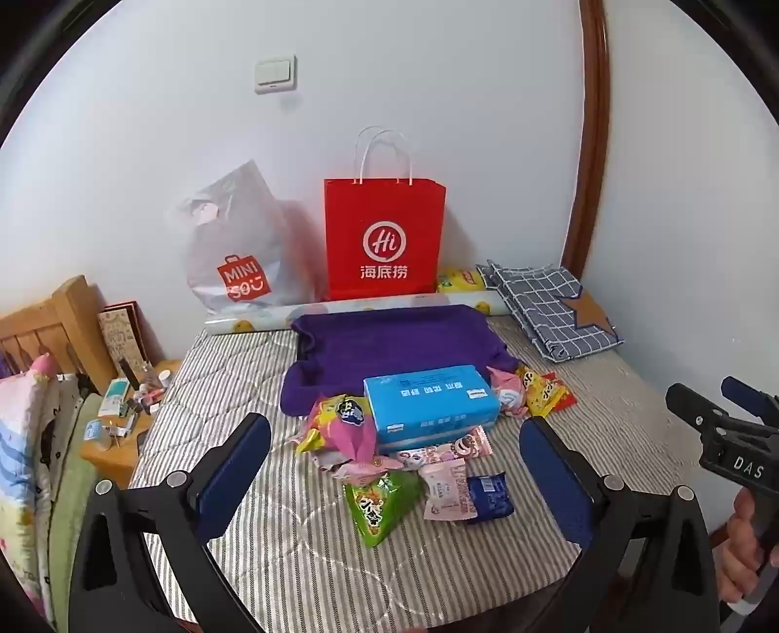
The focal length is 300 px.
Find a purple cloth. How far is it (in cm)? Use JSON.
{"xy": [344, 348], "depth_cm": 52.2}
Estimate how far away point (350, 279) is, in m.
0.609
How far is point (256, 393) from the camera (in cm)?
41.9
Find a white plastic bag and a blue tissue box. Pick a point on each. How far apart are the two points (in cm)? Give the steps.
White plastic bag: at (242, 264), depth ≈ 49.9 cm
Blue tissue box: at (431, 407), depth ≈ 33.6 cm
Gap across the image ≈ 39.0 cm
Depth gap = 49.9 - 33.6 = 16.3 cm
Straight-line distance = √(gap across the image² + depth gap²) = √(39.0² + 16.3²) = 42.3 cm
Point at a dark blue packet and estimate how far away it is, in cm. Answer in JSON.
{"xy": [488, 491], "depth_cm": 28.3}
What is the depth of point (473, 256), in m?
0.753
